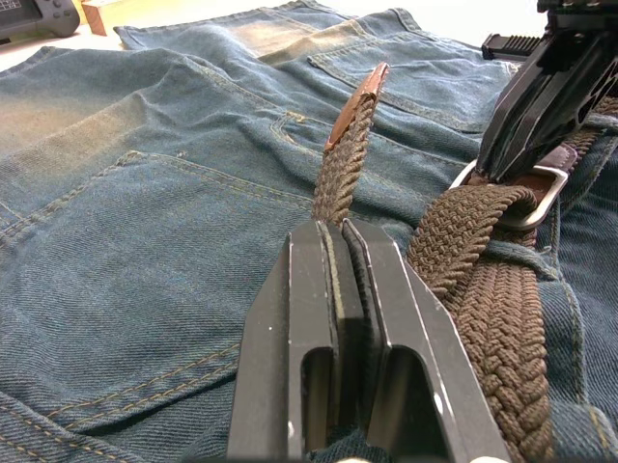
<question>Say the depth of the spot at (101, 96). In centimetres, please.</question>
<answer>31.6 cm</answer>
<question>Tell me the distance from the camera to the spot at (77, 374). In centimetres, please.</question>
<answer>13.7 cm</answer>
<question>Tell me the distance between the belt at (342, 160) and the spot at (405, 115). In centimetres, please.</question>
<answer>18.8 cm</answer>
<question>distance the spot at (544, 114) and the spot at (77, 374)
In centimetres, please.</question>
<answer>22.3 cm</answer>
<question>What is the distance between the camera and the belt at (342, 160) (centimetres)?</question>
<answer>11.6 cm</answer>
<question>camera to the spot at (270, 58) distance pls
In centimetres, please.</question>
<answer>37.7 cm</answer>
